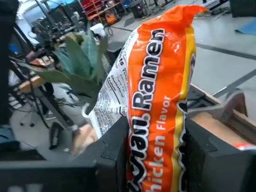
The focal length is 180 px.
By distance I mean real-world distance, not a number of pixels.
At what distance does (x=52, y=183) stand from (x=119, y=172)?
0.106 ft

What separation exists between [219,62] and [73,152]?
181.8 cm

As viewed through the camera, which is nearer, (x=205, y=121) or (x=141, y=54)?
(x=141, y=54)

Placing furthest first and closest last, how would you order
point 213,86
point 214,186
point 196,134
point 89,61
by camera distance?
1. point 213,86
2. point 89,61
3. point 196,134
4. point 214,186

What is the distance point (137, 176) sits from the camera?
78 mm

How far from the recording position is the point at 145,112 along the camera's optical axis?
7.9cm

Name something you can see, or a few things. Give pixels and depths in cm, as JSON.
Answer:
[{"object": "packet", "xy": [157, 95], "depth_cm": 7.9}]

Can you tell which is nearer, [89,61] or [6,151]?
[6,151]

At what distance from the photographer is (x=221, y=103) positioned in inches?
12.59

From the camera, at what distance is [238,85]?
4.744ft

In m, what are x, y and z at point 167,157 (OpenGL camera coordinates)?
(0.017, -0.026, -0.075)

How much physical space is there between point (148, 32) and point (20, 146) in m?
0.325

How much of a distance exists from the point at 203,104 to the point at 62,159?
338 mm

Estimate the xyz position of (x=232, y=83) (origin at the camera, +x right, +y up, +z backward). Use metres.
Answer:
(0.884, 0.102, -1.476)

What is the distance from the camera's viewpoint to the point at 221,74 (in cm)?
164.5

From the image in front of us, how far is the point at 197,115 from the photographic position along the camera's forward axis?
32.6cm

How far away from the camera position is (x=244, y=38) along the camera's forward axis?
197.9cm

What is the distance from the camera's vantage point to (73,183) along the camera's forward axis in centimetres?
3.7
